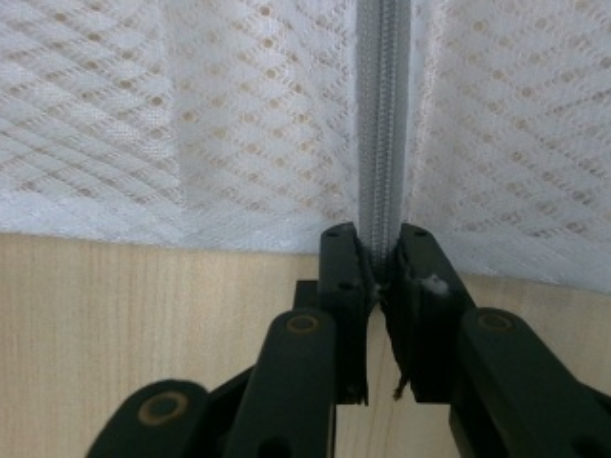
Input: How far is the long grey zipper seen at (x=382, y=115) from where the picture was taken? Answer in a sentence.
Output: The z-distance from the camera to the long grey zipper seen at (x=382, y=115) is 8.2 cm.
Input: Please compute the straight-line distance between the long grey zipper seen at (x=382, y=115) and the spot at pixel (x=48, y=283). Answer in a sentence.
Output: The distance separating the long grey zipper seen at (x=382, y=115) and the spot at pixel (x=48, y=283) is roughly 10.1 cm.
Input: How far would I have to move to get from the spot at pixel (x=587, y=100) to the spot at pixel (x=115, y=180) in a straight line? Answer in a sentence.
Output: The straight-line distance between the spot at pixel (x=587, y=100) and the spot at pixel (x=115, y=180) is 12.4 cm.
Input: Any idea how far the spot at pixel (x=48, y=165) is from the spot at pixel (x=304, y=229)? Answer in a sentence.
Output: A string stretched from the spot at pixel (x=48, y=165) to the spot at pixel (x=304, y=229) would measure 6.8 cm.
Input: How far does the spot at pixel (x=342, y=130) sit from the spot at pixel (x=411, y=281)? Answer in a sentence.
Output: Measured point to point, the spot at pixel (x=411, y=281) and the spot at pixel (x=342, y=130) are 4.8 cm apart.
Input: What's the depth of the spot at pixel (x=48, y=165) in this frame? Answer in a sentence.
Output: The camera sees the spot at pixel (x=48, y=165) at a depth of 11.2 cm.
